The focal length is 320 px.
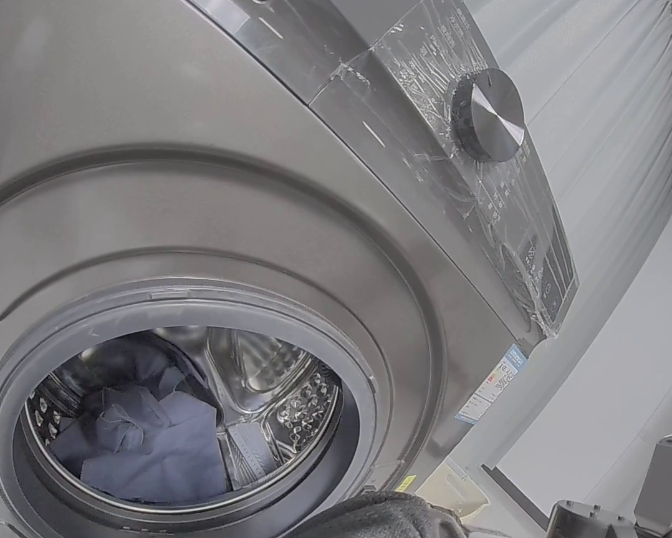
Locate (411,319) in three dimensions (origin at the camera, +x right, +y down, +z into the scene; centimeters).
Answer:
(5.8, 3.9, 24.6)

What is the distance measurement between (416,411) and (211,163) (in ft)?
0.891

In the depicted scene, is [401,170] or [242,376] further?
[242,376]

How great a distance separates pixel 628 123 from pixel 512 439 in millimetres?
2209

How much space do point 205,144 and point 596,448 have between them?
8.698 ft

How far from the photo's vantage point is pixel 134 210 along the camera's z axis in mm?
152

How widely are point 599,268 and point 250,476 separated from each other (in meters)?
1.987

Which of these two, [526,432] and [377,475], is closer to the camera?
[377,475]

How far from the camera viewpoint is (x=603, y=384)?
5.630 feet

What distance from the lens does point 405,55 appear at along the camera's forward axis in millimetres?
155

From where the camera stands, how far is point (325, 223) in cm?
19.4

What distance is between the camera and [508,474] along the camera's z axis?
1856 mm

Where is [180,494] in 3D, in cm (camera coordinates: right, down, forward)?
(-22.2, 27.9, 35.2)

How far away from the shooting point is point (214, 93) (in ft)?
0.453

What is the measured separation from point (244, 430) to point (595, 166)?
156.8cm

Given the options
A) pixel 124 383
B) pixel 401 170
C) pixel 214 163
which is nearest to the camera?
pixel 214 163

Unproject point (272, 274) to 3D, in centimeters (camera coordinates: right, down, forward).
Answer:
(-3.7, 0.3, 19.6)

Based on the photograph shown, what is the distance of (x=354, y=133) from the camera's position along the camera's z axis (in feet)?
0.551

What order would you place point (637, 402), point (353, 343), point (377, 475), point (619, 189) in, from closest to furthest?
point (353, 343)
point (377, 475)
point (619, 189)
point (637, 402)

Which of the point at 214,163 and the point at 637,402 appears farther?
the point at 637,402

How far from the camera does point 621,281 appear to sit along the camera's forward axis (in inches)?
69.75

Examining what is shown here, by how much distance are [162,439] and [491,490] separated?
2.421 metres

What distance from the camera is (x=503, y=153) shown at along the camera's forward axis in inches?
7.29
